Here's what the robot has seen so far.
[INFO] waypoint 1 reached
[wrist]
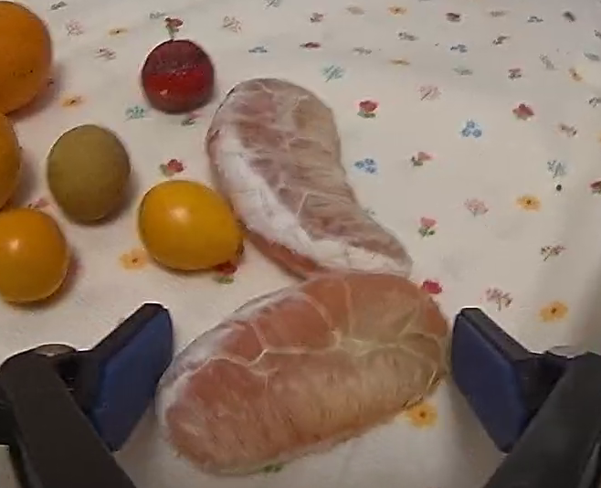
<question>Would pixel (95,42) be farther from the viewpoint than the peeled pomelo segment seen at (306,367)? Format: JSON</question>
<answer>{"value": true}</answer>
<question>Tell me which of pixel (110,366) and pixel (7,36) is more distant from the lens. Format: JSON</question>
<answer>{"value": "pixel (7,36)"}</answer>
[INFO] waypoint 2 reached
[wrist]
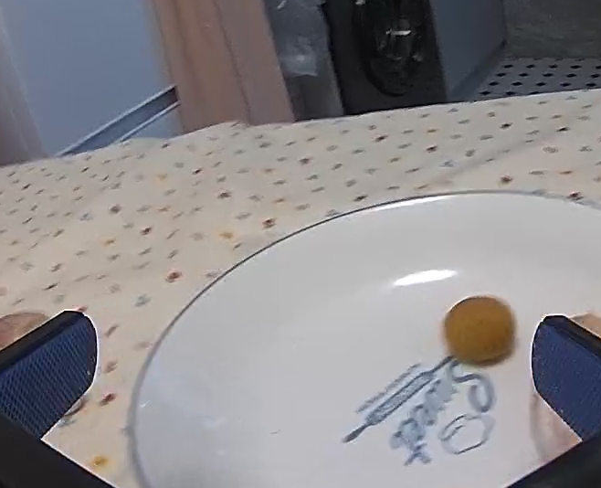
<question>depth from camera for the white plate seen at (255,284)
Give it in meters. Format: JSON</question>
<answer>{"value_m": 0.291}</answer>
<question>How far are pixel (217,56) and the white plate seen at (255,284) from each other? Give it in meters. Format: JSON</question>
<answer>{"value_m": 1.070}</answer>
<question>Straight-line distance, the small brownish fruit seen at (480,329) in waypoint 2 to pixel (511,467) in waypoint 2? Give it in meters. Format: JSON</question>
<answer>{"value_m": 0.057}</answer>
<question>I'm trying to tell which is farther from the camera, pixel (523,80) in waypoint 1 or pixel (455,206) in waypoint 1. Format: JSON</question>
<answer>{"value": "pixel (523,80) in waypoint 1"}</answer>
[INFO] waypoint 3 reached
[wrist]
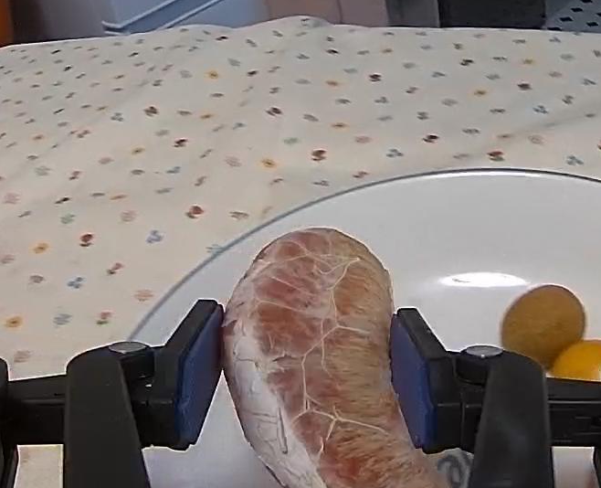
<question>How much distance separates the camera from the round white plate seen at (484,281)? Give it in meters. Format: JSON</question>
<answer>{"value_m": 0.227}</answer>
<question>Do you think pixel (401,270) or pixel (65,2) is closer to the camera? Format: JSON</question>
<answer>{"value": "pixel (401,270)"}</answer>
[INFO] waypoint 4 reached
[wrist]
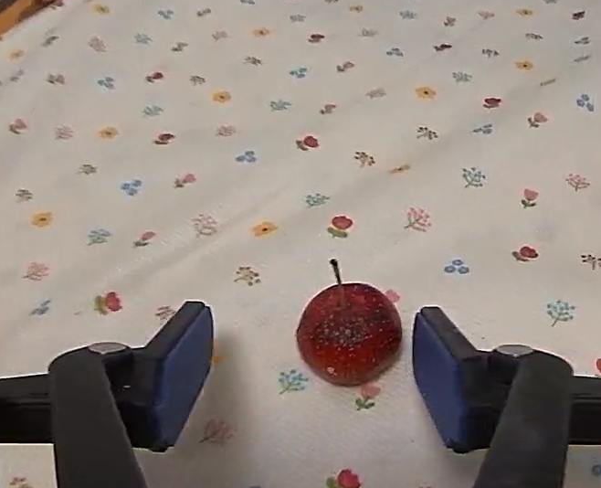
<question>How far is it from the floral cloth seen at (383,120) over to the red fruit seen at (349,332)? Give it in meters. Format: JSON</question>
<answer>{"value_m": 0.104}</answer>
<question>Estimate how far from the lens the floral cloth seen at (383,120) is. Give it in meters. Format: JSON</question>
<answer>{"value_m": 0.243}</answer>
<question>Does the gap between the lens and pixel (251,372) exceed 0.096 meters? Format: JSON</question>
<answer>{"value": true}</answer>
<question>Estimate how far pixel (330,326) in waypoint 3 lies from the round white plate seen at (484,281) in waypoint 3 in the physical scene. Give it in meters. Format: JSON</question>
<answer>{"value_m": 0.113}</answer>
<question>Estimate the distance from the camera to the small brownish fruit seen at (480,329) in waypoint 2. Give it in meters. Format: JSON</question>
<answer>{"value_m": 0.249}</answer>
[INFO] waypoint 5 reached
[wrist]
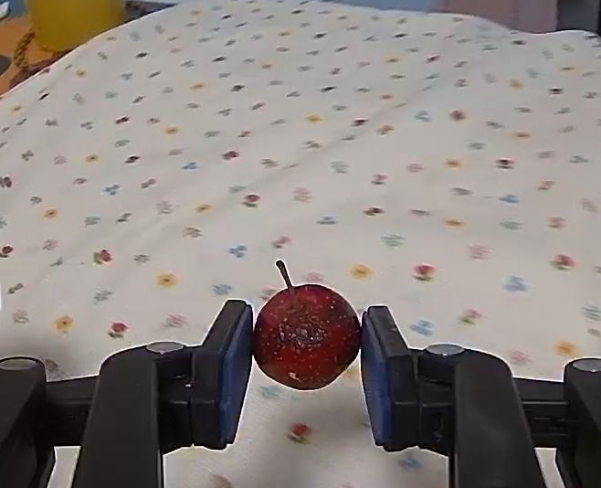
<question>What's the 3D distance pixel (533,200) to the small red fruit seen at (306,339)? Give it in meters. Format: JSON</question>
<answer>{"value_m": 0.197}</answer>
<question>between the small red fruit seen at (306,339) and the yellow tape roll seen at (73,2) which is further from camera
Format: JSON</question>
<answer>{"value": "yellow tape roll"}</answer>
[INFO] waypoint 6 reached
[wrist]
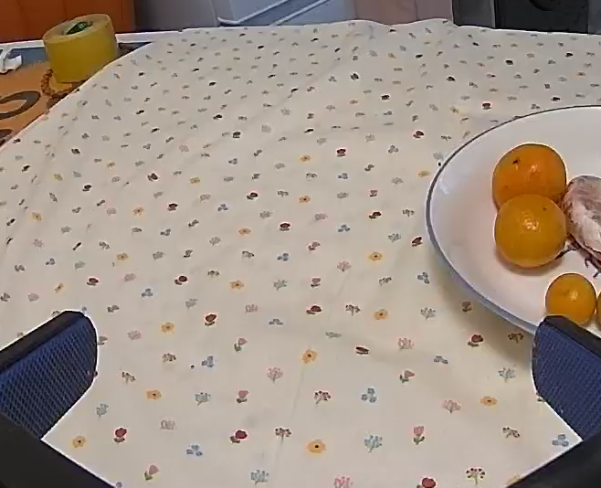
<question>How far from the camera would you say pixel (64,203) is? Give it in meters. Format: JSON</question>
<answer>{"value_m": 0.490}</answer>
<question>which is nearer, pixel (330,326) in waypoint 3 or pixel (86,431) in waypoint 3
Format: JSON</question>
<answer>{"value": "pixel (86,431) in waypoint 3"}</answer>
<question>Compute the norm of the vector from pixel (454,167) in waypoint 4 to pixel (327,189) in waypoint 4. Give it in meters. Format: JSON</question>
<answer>{"value_m": 0.042}</answer>
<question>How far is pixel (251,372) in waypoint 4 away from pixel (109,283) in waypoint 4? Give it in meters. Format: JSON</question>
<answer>{"value_m": 0.056}</answer>
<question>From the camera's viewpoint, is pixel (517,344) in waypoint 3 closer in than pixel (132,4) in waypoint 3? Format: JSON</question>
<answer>{"value": true}</answer>
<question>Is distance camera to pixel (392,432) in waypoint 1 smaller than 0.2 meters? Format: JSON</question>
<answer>{"value": true}</answer>
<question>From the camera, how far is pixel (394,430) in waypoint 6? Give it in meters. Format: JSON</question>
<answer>{"value_m": 0.289}</answer>
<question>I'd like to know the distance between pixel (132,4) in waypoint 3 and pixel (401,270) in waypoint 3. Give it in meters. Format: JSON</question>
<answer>{"value_m": 0.925}</answer>
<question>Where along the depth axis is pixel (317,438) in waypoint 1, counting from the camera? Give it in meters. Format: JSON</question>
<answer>{"value_m": 0.147}</answer>
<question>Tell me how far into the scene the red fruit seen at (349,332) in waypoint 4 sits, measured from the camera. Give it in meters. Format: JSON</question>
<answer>{"value_m": 0.165}</answer>
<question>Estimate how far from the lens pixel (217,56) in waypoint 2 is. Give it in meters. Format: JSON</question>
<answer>{"value_m": 1.280}</answer>
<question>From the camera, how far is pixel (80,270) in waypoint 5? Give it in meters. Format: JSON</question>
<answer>{"value_m": 0.292}</answer>
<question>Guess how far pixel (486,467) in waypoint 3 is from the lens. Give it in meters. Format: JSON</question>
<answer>{"value_m": 0.069}</answer>
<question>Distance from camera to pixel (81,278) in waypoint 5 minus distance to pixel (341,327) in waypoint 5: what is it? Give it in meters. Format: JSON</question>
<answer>{"value_m": 0.153}</answer>
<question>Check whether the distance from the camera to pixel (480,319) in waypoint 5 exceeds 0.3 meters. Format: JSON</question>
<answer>{"value": false}</answer>
